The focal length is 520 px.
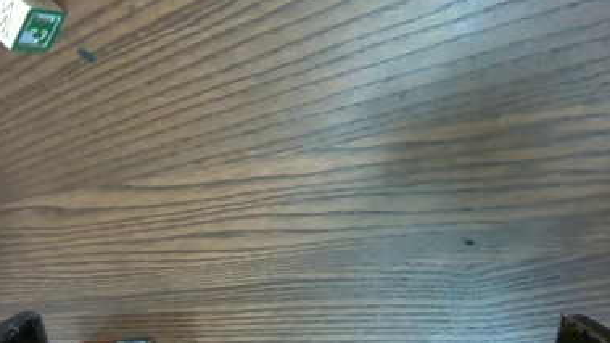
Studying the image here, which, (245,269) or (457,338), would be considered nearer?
(457,338)

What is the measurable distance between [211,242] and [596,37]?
0.751 feet

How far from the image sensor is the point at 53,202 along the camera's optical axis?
13.59 inches

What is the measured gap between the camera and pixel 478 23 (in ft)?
0.812

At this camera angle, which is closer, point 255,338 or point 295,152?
point 295,152

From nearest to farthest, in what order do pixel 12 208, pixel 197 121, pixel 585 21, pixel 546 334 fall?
pixel 585 21 < pixel 546 334 < pixel 197 121 < pixel 12 208

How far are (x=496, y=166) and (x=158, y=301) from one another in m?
0.221

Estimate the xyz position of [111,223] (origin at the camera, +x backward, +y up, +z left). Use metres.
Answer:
(-0.334, -0.033, 0.124)

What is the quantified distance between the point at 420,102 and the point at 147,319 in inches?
8.72

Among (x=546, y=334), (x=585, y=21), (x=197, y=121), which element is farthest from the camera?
(x=197, y=121)

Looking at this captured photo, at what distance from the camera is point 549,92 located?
0.244m

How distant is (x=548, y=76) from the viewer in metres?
0.243

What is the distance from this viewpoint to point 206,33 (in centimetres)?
28.9

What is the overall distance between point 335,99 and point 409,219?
0.244 ft

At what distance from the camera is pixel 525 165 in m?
0.254

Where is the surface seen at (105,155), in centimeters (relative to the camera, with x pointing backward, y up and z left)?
(-32.6, 1.0, 12.5)

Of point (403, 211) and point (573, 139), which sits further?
point (403, 211)

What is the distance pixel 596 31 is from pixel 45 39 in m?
0.302

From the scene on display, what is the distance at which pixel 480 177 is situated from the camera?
26.2 cm

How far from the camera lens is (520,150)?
0.253 metres

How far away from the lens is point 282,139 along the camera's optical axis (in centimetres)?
28.9

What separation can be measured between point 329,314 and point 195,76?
156mm

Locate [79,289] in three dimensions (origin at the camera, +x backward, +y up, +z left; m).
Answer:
(-0.353, -0.079, 0.153)
